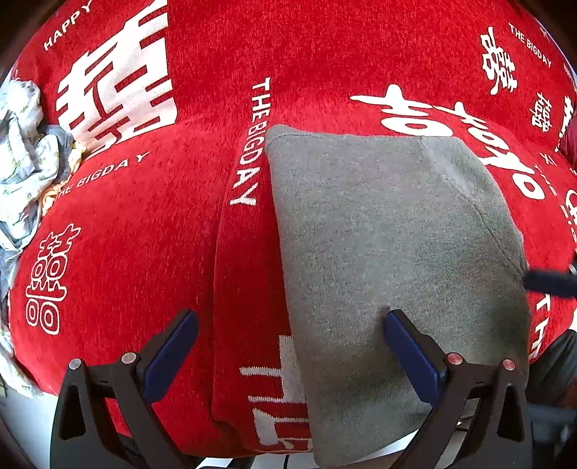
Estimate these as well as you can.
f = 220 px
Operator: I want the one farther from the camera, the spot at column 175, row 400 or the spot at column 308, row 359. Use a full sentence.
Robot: Of the spot at column 175, row 400 and the spot at column 308, row 359, the one with the larger depth is the spot at column 175, row 400.
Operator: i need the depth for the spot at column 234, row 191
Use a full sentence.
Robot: The z-distance from the camera to the spot at column 234, row 191 is 9.7 inches.
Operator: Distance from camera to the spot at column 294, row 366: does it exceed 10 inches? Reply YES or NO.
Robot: NO.
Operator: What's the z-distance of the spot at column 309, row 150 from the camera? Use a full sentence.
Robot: The depth at the spot at column 309, row 150 is 6.9 inches.
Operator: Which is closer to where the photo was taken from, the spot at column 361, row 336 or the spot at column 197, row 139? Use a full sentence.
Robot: Of the spot at column 361, row 336 and the spot at column 197, row 139, the camera is closer to the spot at column 361, row 336.
